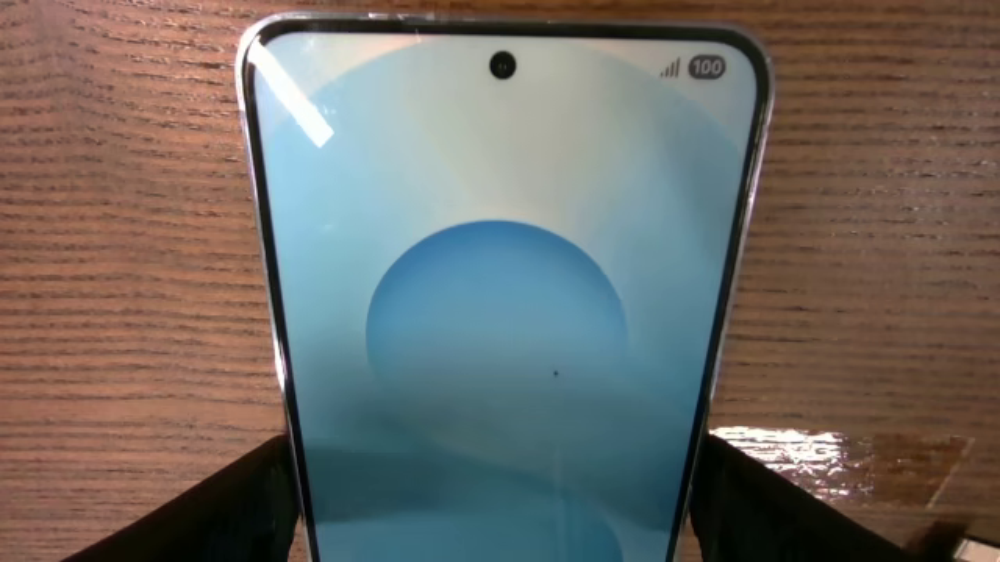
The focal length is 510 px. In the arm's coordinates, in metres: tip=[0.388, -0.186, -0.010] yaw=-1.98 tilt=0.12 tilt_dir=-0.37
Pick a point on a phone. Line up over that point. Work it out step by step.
Phone: at (505, 164)
Going straight down, the gripper lands at: (496, 461)
Error right in the picture ≈ 0.001 m
Error up in the picture ≈ 0.055 m
Picture right, in the arm's axes = (cos(yaw), sin(yaw)) = (cos(-1.98), sin(-1.98)) = (-0.398, -0.917)
Picture up, in the arm's axes = (-sin(yaw), cos(yaw)) = (0.917, -0.398)
Move = error right × picture right + error up × picture up = 0.001 × (-0.398, -0.917) + 0.055 × (0.917, -0.398) = (0.050, -0.023) m
New position = tip + move = (0.388, -0.186) + (0.050, -0.023) = (0.438, -0.209) m
Length of the move = √(0.050² + (-0.023)²) = 0.055 m
Lined up before moving (within 0.02 m)? 0.055 ≥ 0.02, so no
